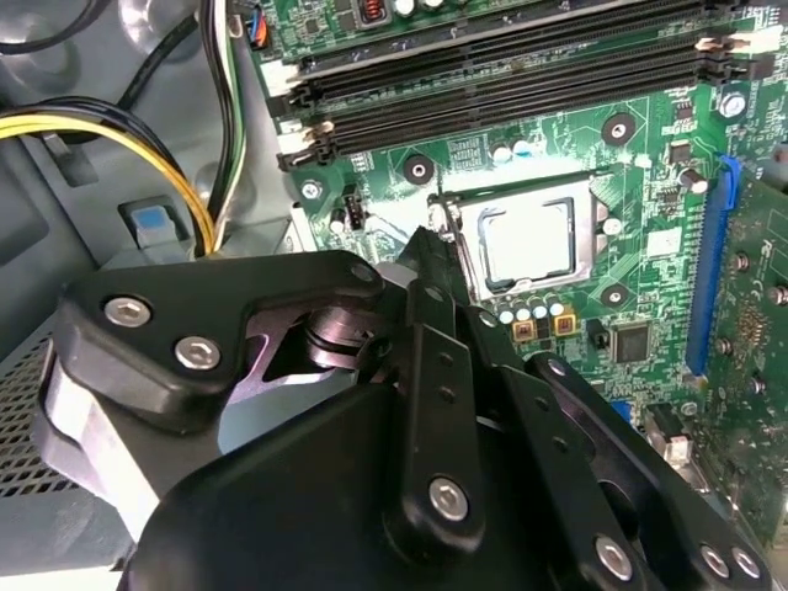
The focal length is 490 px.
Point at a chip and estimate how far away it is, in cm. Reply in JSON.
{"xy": [631, 339], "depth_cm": 23.0}
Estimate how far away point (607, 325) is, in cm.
22.9
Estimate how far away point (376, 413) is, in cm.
8.3
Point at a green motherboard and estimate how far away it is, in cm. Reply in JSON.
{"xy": [581, 140], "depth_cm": 18.2}
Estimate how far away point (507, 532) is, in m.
0.071
